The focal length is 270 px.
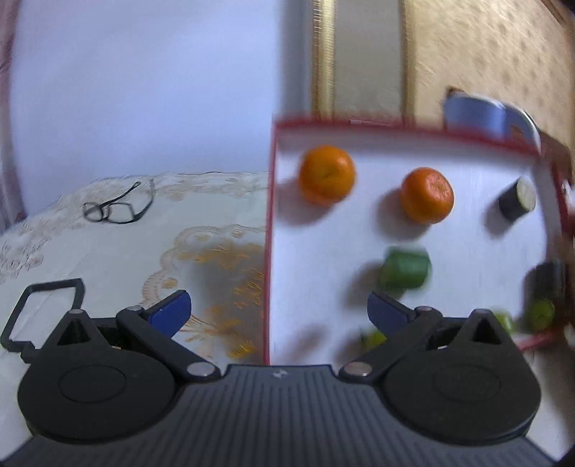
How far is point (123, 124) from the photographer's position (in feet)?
2.541

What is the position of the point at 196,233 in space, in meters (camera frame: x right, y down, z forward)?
(-0.111, 0.009, 0.349)

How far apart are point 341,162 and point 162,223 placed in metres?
0.293

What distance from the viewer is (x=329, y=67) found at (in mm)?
730

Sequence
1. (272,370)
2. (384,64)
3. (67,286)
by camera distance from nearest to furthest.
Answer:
(272,370), (67,286), (384,64)

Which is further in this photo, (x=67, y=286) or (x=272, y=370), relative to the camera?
(x=67, y=286)

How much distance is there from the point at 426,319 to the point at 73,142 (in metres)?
1.113

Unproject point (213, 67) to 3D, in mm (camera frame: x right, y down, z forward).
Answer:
(-221, -533, 763)

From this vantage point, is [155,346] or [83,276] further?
[83,276]

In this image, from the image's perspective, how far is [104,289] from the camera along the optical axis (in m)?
0.227

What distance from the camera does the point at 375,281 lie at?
0.601 ft

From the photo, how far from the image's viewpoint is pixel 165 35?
0.680 metres

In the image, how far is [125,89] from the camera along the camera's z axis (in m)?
0.727

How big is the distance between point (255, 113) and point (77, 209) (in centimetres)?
63.9

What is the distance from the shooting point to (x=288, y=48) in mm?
771

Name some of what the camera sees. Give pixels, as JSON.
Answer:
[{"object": "red-rimmed tray", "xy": [271, 252]}]

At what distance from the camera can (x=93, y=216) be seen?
1.292 feet

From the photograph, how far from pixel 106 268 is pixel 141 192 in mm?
273
